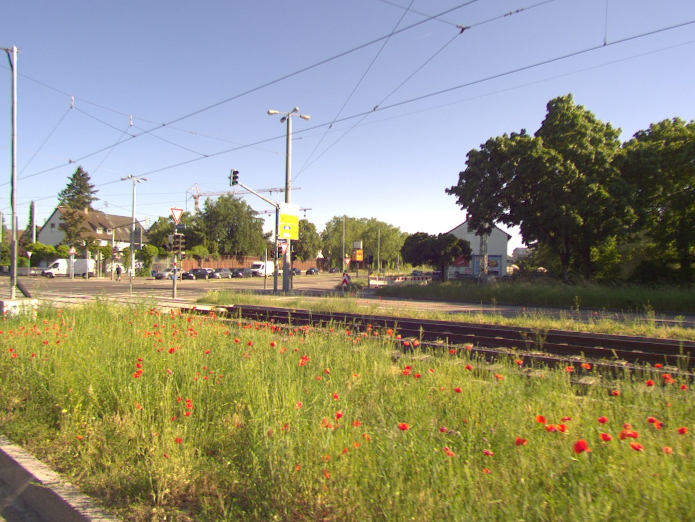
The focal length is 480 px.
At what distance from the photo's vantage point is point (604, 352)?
8386 mm

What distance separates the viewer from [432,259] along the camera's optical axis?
142ft

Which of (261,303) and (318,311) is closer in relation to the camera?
(318,311)

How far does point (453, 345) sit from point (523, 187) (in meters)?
24.8

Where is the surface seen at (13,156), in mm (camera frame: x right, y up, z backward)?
(-7418, 2248, -10415)

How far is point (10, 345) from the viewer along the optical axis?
7278mm

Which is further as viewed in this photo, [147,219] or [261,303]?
[147,219]

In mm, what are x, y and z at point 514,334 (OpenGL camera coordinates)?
(3734, -1595, -10899)

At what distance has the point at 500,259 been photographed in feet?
227

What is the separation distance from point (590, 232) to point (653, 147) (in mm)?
9637

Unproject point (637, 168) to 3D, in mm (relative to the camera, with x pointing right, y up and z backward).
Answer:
(18161, 5635, -30926)

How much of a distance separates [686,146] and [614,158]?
1019cm

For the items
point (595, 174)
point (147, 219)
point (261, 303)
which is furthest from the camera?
point (147, 219)

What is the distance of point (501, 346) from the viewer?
9.37 meters

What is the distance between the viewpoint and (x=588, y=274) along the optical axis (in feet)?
119

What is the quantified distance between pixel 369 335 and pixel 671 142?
33.5 m

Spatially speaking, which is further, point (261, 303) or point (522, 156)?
point (522, 156)

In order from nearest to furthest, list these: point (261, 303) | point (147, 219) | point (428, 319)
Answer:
point (428, 319) < point (261, 303) < point (147, 219)

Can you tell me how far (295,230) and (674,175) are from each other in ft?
96.1

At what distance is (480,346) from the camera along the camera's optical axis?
31.7 feet

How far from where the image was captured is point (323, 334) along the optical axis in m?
10.4

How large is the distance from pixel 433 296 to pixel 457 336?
20748 millimetres

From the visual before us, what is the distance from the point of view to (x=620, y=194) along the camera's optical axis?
27.5m
